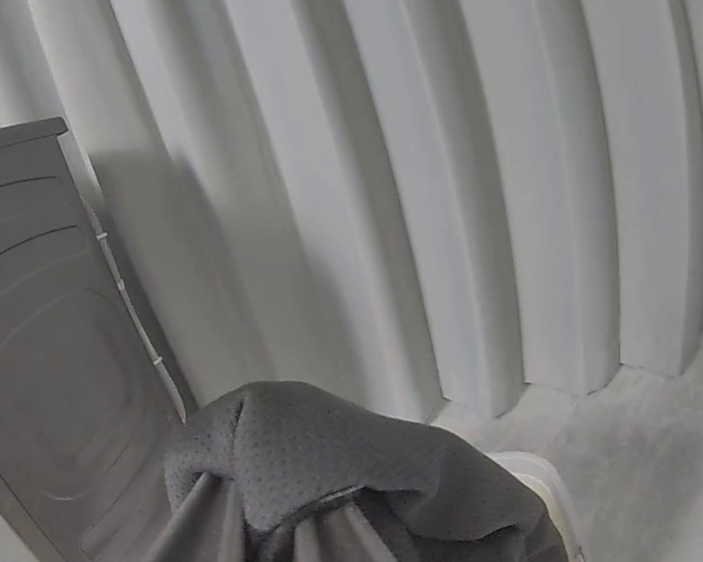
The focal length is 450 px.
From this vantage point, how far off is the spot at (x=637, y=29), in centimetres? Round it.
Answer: Estimated at 64 cm.
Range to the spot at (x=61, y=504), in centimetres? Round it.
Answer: 49 cm.
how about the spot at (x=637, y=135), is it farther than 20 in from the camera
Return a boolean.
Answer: True
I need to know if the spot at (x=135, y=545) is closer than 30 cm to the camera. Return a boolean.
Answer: False
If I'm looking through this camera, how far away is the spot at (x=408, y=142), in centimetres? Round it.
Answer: It's roughly 77 cm from the lens.
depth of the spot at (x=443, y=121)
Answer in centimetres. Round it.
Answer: The depth is 70 cm.
